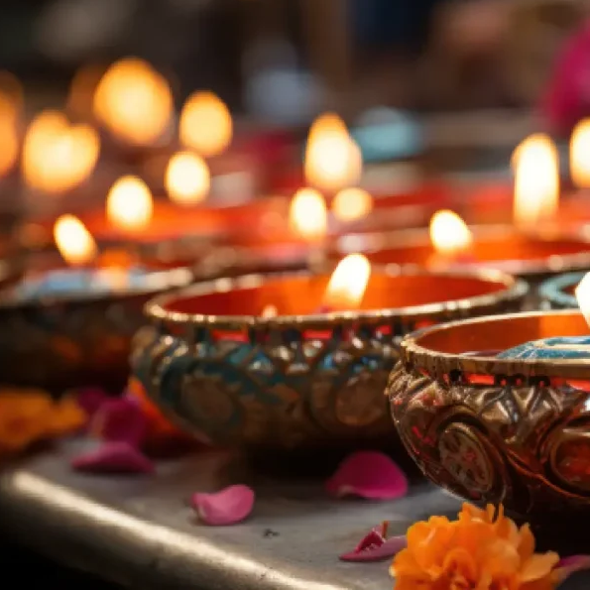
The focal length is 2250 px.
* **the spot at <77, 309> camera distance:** 0.63 m.
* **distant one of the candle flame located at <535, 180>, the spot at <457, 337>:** The candle flame located at <535, 180>.
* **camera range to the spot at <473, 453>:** 0.44 m.
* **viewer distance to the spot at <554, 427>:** 0.43 m.
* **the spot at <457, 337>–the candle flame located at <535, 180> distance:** 0.28 m.
